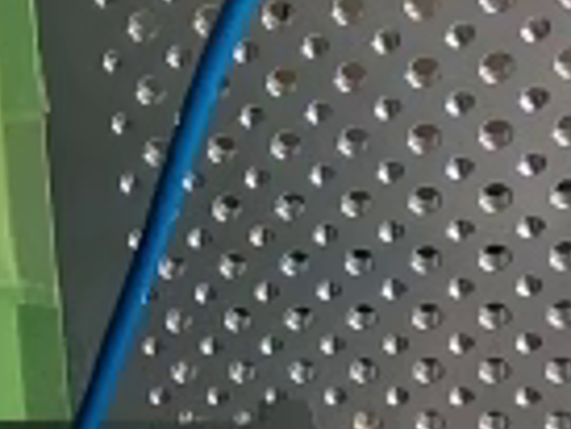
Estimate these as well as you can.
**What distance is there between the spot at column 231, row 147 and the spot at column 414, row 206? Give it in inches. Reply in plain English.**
2.3 in

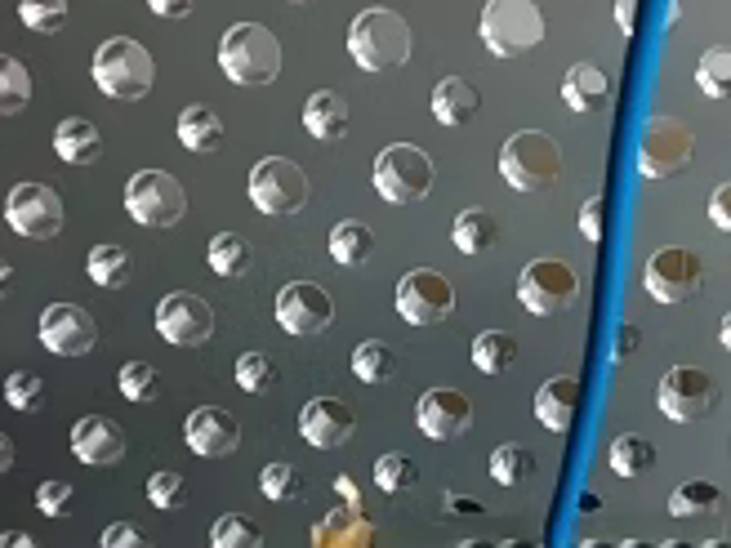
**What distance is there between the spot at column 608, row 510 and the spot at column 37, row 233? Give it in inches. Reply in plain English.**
4.0 in

